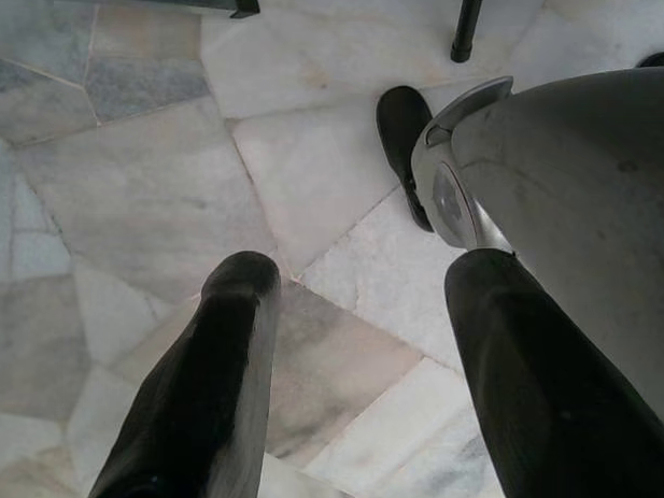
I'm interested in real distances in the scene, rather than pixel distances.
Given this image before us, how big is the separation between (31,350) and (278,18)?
2.248 ft

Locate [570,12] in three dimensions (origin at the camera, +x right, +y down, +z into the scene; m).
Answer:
(0.291, -0.289, 0.526)

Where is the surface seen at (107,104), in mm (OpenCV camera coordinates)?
(-316, -202, 607)

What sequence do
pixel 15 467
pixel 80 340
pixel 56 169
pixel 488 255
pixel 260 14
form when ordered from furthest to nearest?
pixel 15 467 > pixel 80 340 > pixel 56 169 > pixel 260 14 > pixel 488 255

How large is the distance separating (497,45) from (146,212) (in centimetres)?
53.5

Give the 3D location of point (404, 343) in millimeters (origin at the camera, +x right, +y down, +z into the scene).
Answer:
(110, 146, 660)

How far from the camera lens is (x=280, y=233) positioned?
0.636m

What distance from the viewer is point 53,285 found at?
703mm

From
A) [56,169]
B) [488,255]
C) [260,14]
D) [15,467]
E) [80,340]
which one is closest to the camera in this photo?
[488,255]

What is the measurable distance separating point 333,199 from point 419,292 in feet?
0.605

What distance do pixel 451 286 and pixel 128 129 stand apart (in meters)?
0.628

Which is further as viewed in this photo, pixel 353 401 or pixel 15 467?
pixel 15 467

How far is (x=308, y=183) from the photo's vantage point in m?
0.610

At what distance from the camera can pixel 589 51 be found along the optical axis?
53.4 centimetres

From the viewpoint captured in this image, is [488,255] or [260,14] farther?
[260,14]

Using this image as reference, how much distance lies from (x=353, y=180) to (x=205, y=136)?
217 millimetres

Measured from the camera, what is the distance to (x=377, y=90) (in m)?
0.570

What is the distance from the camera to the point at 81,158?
63.4cm

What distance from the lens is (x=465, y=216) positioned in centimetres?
23.1

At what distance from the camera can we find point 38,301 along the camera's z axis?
71.7cm

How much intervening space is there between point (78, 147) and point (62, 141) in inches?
0.94

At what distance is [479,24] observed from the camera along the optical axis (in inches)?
21.16

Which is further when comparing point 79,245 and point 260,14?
point 79,245
